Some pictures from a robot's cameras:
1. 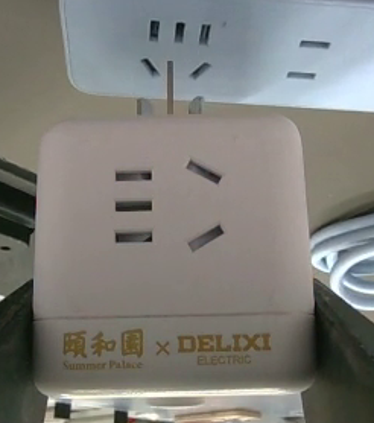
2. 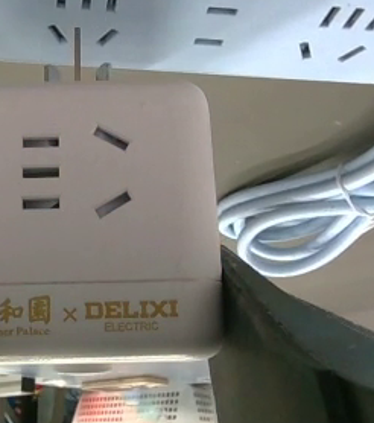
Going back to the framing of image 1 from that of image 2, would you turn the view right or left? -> left
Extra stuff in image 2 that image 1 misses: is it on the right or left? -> right
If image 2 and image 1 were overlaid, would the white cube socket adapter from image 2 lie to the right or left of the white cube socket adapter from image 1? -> left
